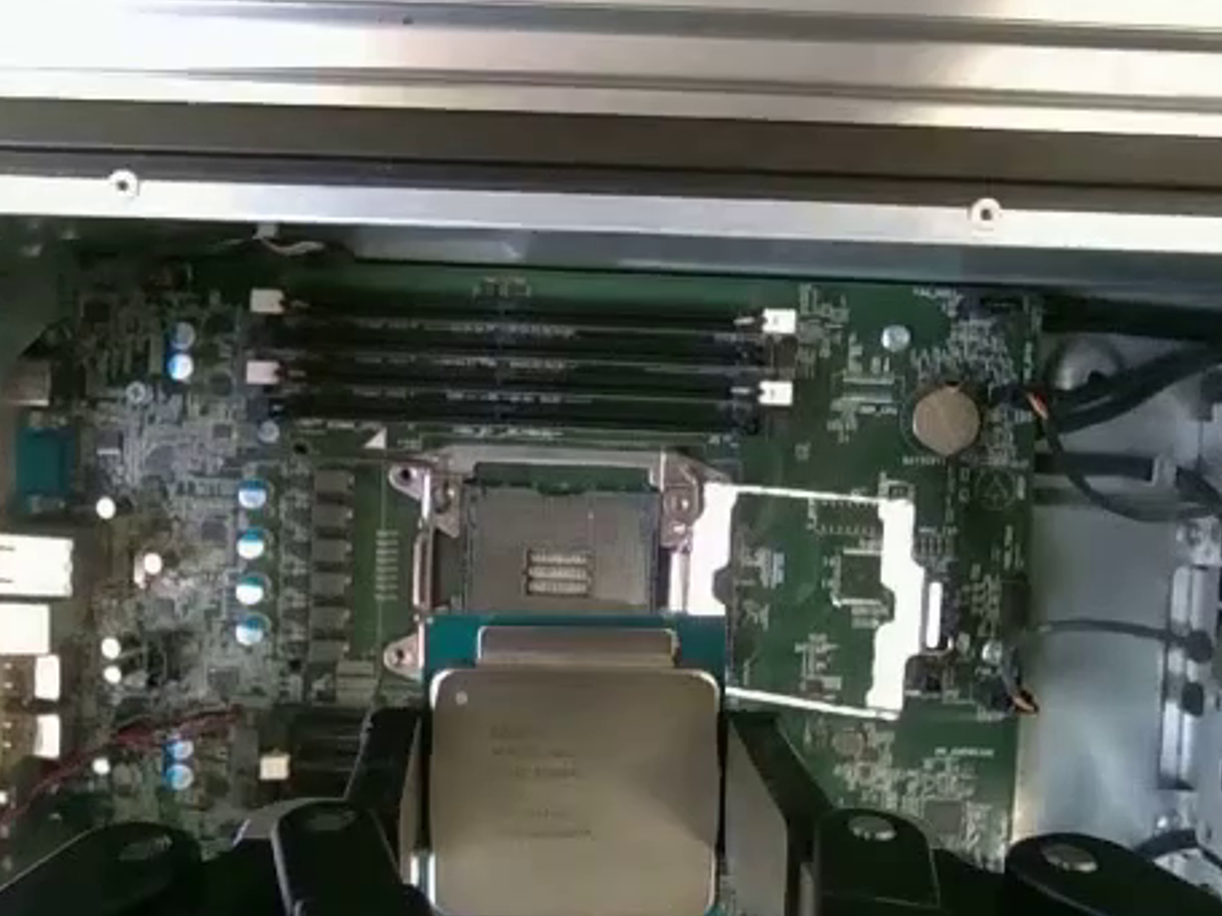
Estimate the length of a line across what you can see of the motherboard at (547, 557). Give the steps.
True size ≈ 28.5 cm
Opposite edges: (77, 537), (1024, 578)
Size in the image = √((1024 - 77)² + (578 - 537)²) = 948 px
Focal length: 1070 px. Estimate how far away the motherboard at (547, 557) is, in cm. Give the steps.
Depth = focal length · true size / size in the image = 1070 · 28.5 / 948 = 32.2 cm
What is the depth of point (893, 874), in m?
0.100
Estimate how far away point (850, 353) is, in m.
0.320
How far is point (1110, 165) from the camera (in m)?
0.168
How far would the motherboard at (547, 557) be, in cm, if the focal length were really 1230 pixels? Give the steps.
Depth = focal length · true size / size in the image = 1230 · 28.5 / 948 = 37.0 cm
